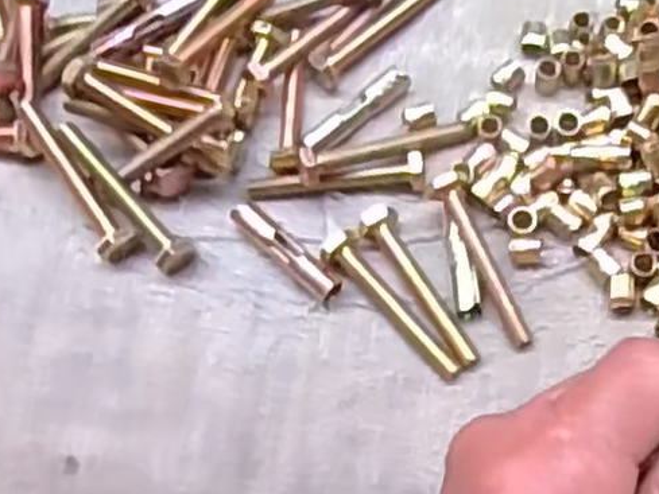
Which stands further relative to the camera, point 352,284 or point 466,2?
point 466,2

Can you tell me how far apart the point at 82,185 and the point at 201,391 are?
0.09 metres

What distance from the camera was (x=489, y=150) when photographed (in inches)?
13.16

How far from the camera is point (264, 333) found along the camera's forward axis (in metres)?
0.33

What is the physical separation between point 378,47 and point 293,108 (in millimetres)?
41

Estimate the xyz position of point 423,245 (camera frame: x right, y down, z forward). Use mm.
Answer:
(35, 0, 332)

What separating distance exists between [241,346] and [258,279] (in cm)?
2.6

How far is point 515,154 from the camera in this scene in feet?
1.09

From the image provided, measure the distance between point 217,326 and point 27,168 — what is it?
97 millimetres

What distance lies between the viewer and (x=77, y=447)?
1.038 ft

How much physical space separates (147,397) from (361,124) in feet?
0.41

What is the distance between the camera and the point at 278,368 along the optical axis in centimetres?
31.7

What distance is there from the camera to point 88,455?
316mm

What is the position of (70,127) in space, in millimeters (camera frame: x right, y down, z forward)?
(-89, -42, 357)

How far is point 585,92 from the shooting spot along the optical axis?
33.9cm

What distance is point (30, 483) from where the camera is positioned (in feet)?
1.04

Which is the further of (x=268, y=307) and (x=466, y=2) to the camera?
(x=466, y=2)

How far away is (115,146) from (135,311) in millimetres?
63

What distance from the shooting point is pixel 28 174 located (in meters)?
0.36

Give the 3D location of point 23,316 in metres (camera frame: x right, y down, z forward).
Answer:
(-0.099, 0.024, 0.335)
